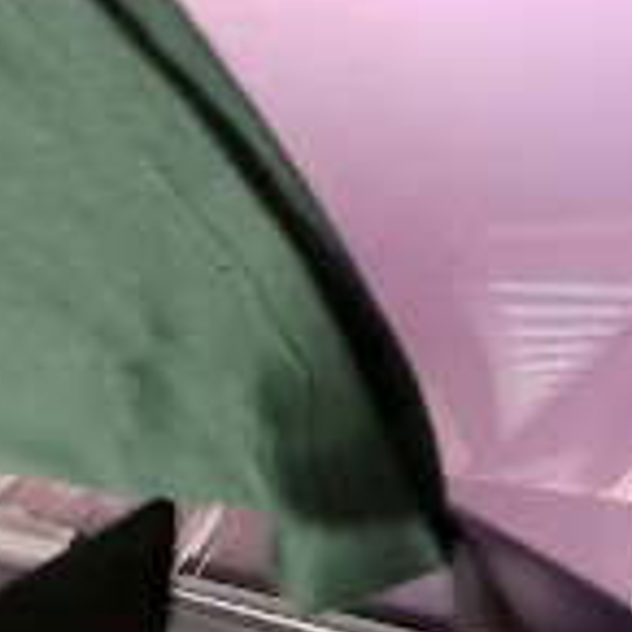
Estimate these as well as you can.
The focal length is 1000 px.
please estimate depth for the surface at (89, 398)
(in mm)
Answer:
206 millimetres
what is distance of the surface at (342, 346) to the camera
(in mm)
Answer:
150 millimetres
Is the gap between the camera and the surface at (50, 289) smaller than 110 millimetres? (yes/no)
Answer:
no
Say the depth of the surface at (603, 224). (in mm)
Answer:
124 millimetres
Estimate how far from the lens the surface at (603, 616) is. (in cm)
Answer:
11.7 centimetres
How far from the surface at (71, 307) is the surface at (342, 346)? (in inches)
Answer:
2.3 inches
